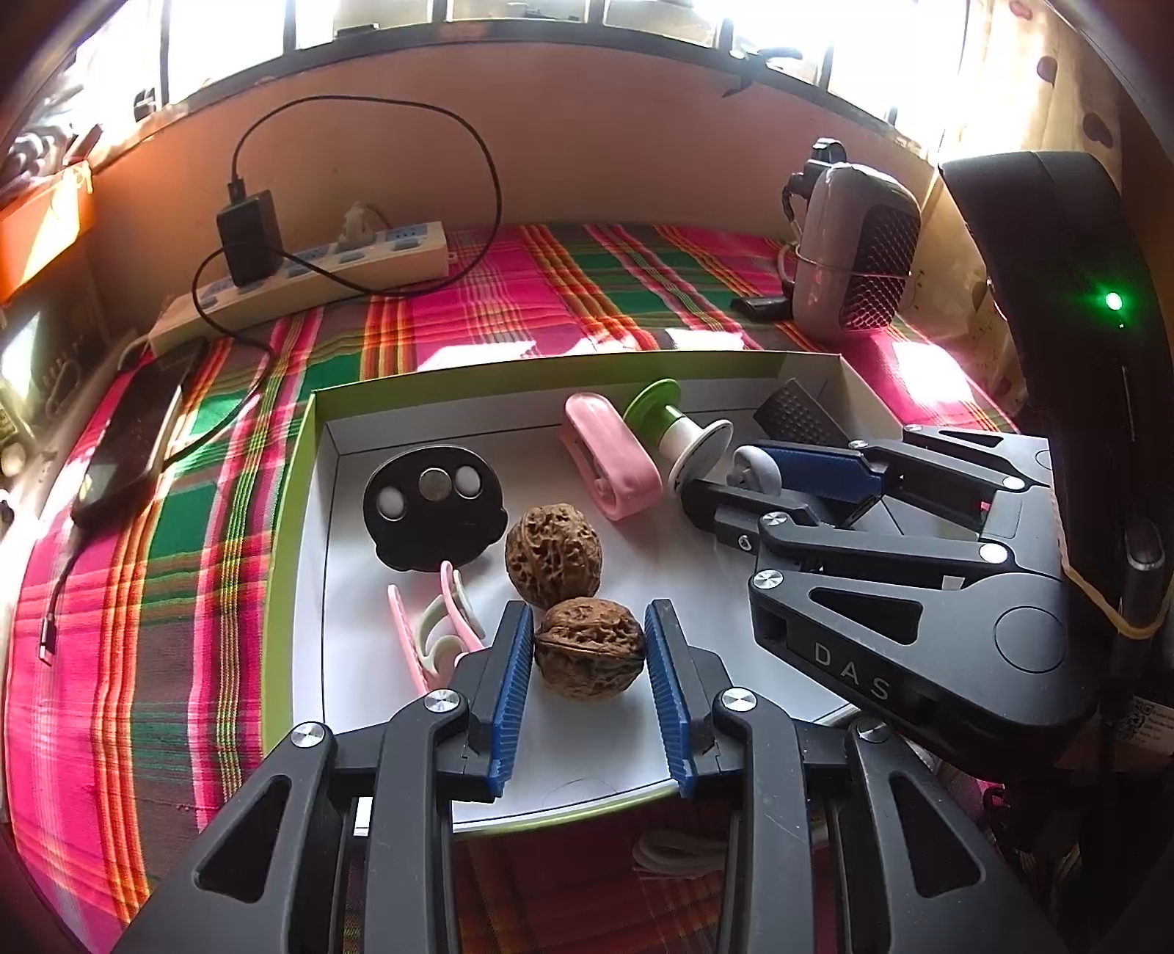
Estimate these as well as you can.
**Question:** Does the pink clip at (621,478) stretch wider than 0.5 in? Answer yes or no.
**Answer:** yes

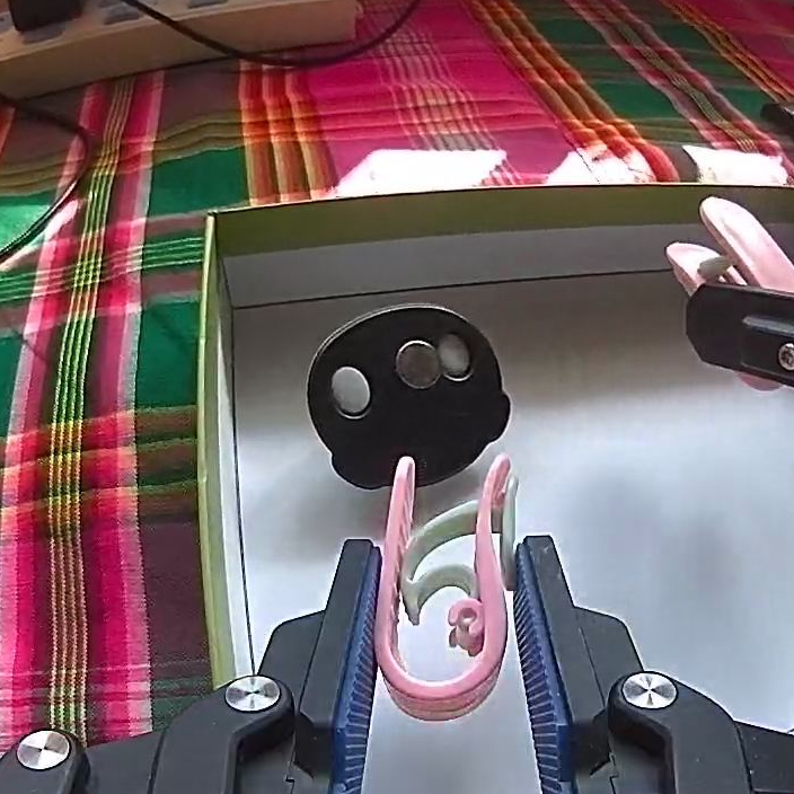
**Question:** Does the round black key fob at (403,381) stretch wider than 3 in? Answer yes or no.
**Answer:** no

